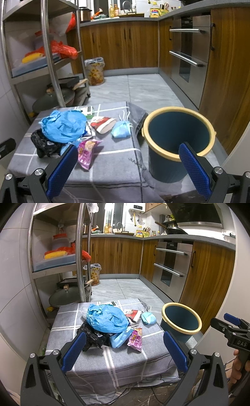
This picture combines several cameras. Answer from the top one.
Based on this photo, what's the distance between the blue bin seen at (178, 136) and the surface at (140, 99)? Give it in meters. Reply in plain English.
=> Measured point to point, the blue bin seen at (178, 136) and the surface at (140, 99) are 0.615 m apart.
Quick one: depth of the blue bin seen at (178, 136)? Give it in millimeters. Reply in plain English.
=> Relative to the camera, the blue bin seen at (178, 136) sits at a depth of 534 mm.
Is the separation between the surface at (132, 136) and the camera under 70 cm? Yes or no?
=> yes
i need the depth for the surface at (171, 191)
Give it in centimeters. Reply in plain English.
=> The surface at (171, 191) has a depth from the camera of 40.6 cm.
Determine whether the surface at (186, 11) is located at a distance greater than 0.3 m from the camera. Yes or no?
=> yes
